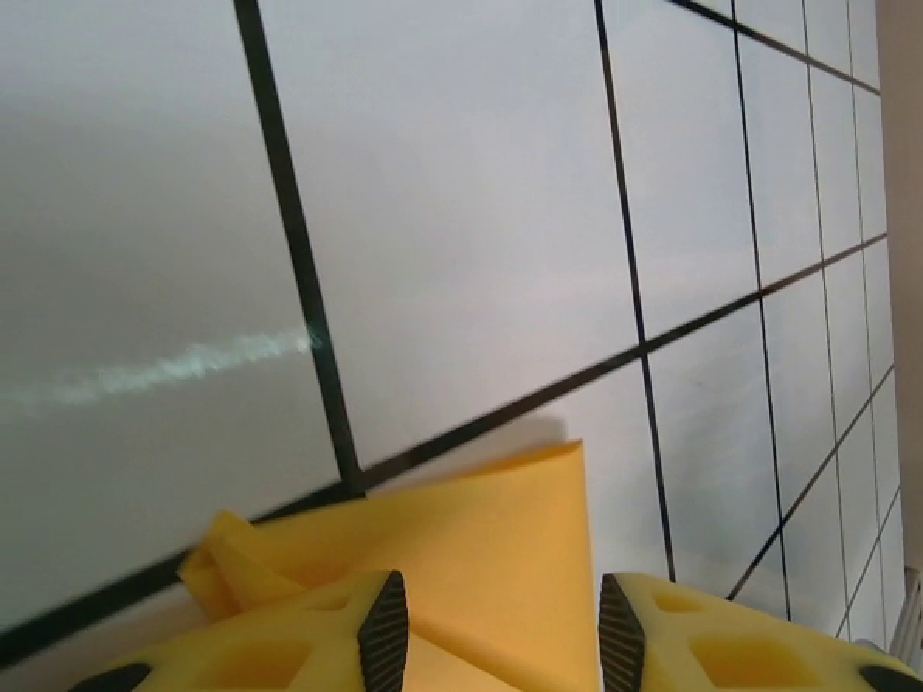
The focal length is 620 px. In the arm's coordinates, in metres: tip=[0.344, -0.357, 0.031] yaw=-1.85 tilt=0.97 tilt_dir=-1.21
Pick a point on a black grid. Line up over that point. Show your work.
Black grid: pixel (84, 612)
Spot straight below the gripper: (418, 577)
Offset right in the image ≈ -0.049 m
Offset up in the image ≈ 0.006 m, after correcting for the viewing angle (in raw pixels, the point is below the landing spot)
Image right, in the arm's axes = (cos(yaw), sin(yaw)) = (cos(-1.85), sin(-1.85)) = (-0.276, -0.961)
Image up, in the arm's axes = (-sin(yaw), cos(yaw)) = (0.961, -0.276)
Move = offset right × image right + offset up × image up = -0.049 × (-0.276, -0.961) + 0.006 × (0.961, -0.276) = (0.019, 0.045) m
Goal = tip + move = (0.344, -0.357) + (0.019, 0.045) = (0.363, -0.312) m
Distance to move = √(0.019² + 0.045²) = 0.049 m
Lined up to begin with (within 0.02 m)? 0.049 ≥ 0.02, so no
